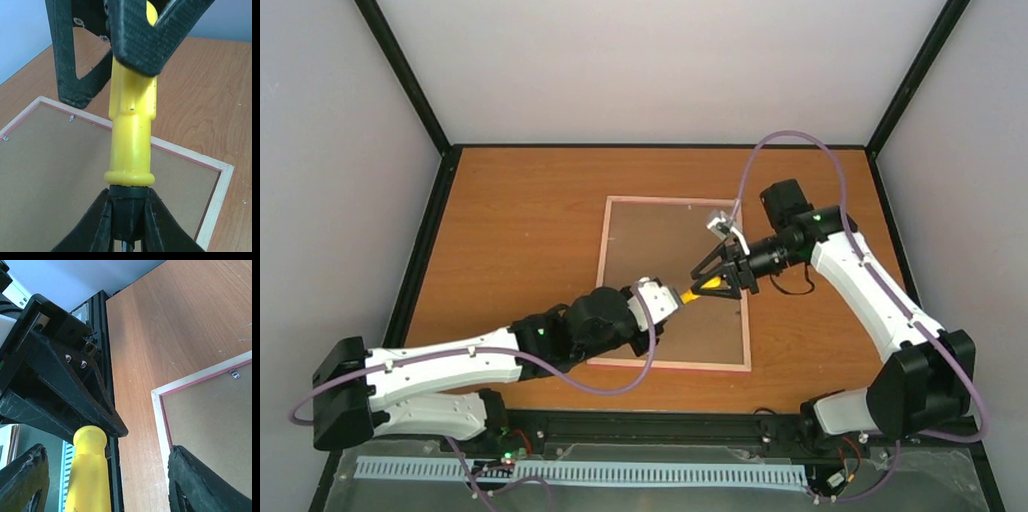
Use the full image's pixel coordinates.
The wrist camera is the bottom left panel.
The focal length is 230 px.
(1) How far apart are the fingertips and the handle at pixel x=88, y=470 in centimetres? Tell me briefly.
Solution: From the end effector fingertips to the handle at pixel x=88, y=470 it is 1.1 centimeters.
